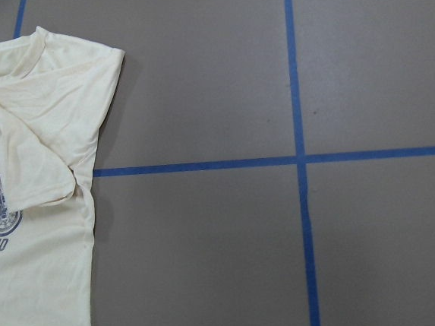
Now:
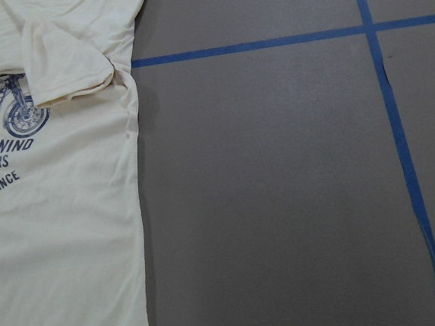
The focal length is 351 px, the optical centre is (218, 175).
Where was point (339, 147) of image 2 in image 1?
[259, 276]
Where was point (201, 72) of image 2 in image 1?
[152, 188]
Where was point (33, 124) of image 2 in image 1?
[8, 224]
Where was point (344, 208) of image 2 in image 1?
out of view
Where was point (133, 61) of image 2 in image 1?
[95, 170]
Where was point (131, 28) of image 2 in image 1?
[94, 140]
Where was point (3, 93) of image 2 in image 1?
out of view
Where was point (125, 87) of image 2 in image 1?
[84, 202]
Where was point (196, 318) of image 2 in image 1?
out of view
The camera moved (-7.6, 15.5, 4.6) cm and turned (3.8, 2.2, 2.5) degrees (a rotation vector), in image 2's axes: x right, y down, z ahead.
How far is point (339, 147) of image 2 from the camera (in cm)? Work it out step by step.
Same point in image 1: (259, 276)
Lens distortion: small
Corrected for the turn = (259, 276) rotated by (-3.8, -2.2, -2.5) degrees = (251, 300)
Disparity in y = 300 - 147 = 153 px
Pixels from centre = 300 - 175 = 125 px
Depth = (focal length × move down - pixels from centre × move ahead) / disparity = (351 × 15.5 - 125 × 4.6) / 153 = (5440.5 - 575) / 153 = 4865.5 / 153 = 31.8 cm
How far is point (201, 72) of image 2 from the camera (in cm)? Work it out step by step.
Same point in image 1: (152, 188)
Lens distortion: small
Corrected for the turn = (152, 188) rotated by (-3.8, -2.2, -2.5) degrees = (139, 215)
Disparity in y = 215 - 72 = 143 px
Pixels from centre = 215 - 175 = 40 px
Depth = (focal length × move down - pixels from centre × move ahead) / disparity = (351 × 15.5 - 40 × 4.6) / 143 = (5440.5 - 184) / 143 = 5256.5 / 143 = 36.8 cm
